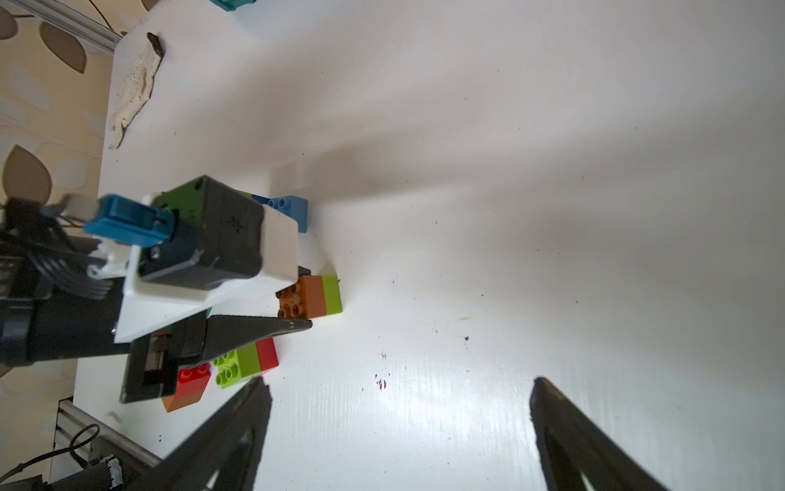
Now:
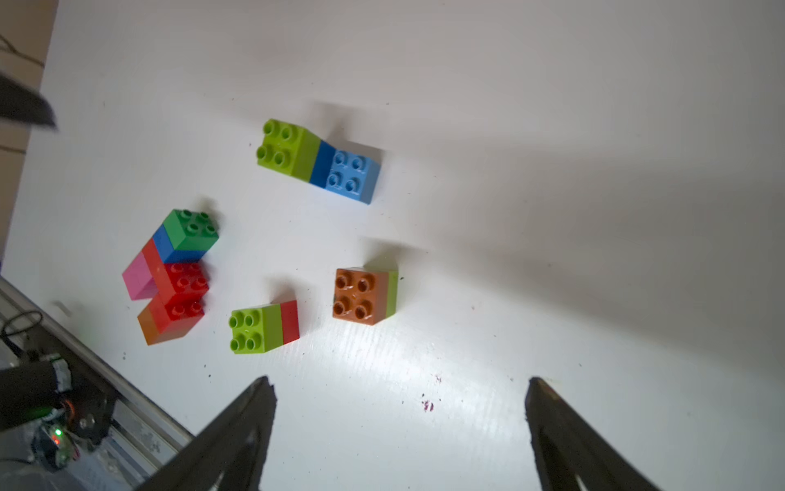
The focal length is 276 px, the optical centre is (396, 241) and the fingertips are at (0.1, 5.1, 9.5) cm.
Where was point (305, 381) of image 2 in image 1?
[289, 403]
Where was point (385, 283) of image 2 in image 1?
[318, 284]
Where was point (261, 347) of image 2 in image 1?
[237, 374]
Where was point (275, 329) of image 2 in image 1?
[250, 358]
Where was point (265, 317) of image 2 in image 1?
[239, 350]
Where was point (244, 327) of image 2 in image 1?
[225, 362]
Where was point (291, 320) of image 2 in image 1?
[268, 353]
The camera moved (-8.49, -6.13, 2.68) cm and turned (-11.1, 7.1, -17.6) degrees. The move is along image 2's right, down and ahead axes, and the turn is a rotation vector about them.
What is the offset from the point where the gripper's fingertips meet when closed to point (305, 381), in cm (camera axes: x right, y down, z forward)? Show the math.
Same point in image 1: (289, 403)
Lens distortion: small
With the camera's turn undone = (289, 403) rotated by (11.1, -7.1, 17.6) degrees = (222, 303)
Disparity in x = 222 - 305 = -83 px
Pixels from centre = 222 - 396 = -174 px
Depth = (focal length * move right - pixels from centre * move ahead) / disparity = (276 * (-8.49) - (-174) * 2.68) / (-83) = (-2343.24 - (-466.32)) / (-83) = -1876.92 / (-83) = 22.6 cm
Right of the camera: about -7.5 cm
Down from the camera: about 10.7 cm
From the fingertips = (right, down, depth) - fingertips = (-7.5, 10.7, 22.6) - (0.1, 5.1, 9.5) = (-7.6, 5.6, 13.1) cm
If I closed now, would that point be between the fingertips? no
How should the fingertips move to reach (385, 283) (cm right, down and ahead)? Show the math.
Same point in image 1: (318, 284)
Lens distortion: small
With the camera's turn undone = (318, 284) rotated by (11.1, -7.1, 17.6) degrees = (279, 200)
Disparity in x = 279 - 385 = -106 px
Pixels from centre = 279 - 396 = -117 px
Depth = (focal length * move right - pixels from centre * move ahead) / disparity = (276 * (-8.49) - (-117) * 2.68) / (-106) = (-2343.24 - (-313.56)) / (-106) = -2029.68 / (-106) = 19.1 cm
Right of the camera: about -0.8 cm
Down from the camera: about 2.7 cm
From the fingertips = (right, down, depth) - fingertips = (-0.8, 2.7, 19.1) - (0.1, 5.1, 9.5) = (-0.9, -2.4, 9.6) cm
If I closed now, would that point be between the fingertips? no
